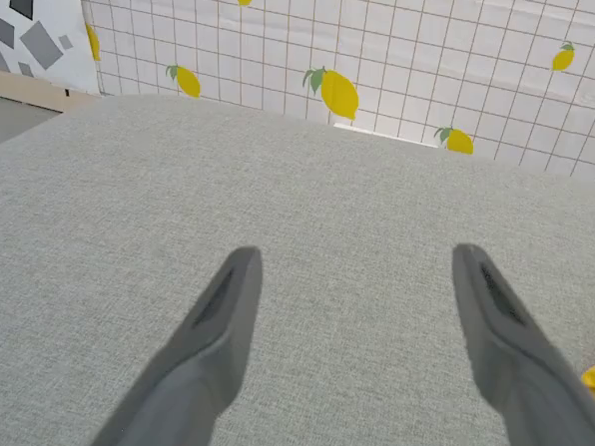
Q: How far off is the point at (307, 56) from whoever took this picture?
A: Around 94.3 cm.
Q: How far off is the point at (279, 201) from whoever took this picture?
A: Around 34.0 cm.
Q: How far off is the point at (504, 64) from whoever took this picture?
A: Around 82.9 cm.
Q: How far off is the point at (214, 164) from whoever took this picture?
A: Around 38.1 cm.
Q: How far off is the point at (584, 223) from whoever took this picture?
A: Around 34.8 cm.
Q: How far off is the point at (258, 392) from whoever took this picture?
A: Around 21.9 cm.
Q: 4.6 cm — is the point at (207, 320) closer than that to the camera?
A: nope
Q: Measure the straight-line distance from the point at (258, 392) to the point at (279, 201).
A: approx 15.2 cm
